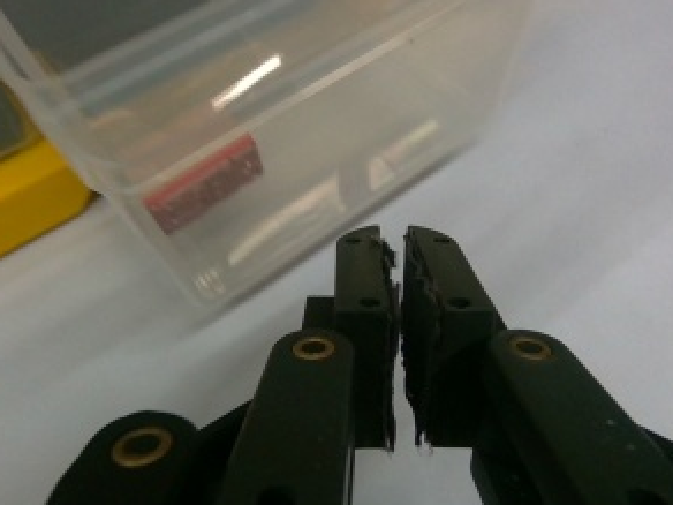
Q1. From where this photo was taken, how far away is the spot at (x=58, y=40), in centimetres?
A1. 15.2 cm

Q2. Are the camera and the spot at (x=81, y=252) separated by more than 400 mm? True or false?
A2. false

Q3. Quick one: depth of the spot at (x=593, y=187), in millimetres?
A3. 176 mm

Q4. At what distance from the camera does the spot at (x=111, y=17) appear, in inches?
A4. 6.2 in

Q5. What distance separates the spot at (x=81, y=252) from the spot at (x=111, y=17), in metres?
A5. 0.079 m

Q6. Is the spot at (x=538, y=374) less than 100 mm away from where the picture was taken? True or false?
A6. true

